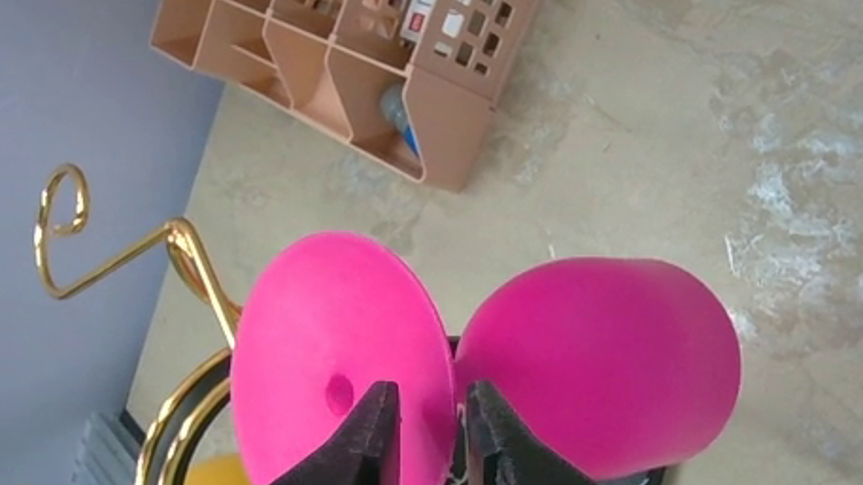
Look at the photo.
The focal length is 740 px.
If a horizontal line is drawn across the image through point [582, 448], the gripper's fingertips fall above it.
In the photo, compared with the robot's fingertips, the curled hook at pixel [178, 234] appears higher.
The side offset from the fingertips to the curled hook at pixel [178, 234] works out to 8.0 centimetres left.
